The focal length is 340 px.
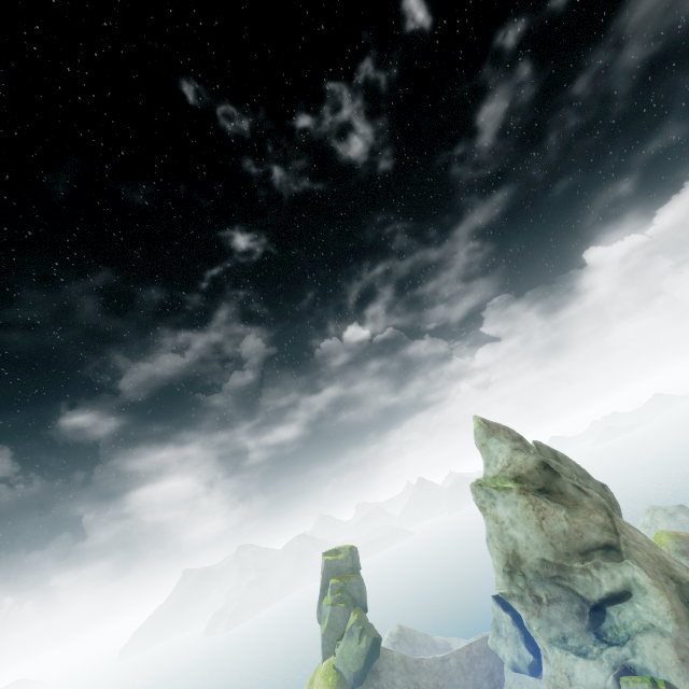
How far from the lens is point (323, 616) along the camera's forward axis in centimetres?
5769

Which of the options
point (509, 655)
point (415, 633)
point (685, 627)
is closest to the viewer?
point (685, 627)

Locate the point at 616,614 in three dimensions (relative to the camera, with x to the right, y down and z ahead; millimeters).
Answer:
(23092, 22909, 29266)

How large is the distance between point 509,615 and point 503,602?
2.45 meters

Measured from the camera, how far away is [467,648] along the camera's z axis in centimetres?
5216

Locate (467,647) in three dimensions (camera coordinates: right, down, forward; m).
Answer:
(18.76, 46.13, 52.44)

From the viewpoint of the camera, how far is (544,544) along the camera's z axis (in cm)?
3306

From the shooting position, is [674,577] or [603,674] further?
[674,577]

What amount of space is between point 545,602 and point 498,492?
9.81m

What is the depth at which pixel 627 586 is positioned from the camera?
2898cm

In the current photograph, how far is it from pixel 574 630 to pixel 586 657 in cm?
223

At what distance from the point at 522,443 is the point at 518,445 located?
3.97 ft

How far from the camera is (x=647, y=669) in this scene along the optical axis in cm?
2528

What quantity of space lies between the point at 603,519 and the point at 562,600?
8333 mm

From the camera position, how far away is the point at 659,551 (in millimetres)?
31078

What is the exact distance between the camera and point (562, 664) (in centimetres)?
2905

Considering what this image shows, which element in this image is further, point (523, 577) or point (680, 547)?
point (680, 547)

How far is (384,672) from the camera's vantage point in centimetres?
5066

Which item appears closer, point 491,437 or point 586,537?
point 586,537

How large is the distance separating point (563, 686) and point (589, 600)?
272 inches

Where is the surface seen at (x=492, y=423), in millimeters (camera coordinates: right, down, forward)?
(18799, 10049, 43750)

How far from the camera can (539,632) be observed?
31.5 m

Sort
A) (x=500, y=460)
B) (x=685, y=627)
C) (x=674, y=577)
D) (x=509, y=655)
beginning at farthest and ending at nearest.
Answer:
(x=509, y=655), (x=500, y=460), (x=674, y=577), (x=685, y=627)
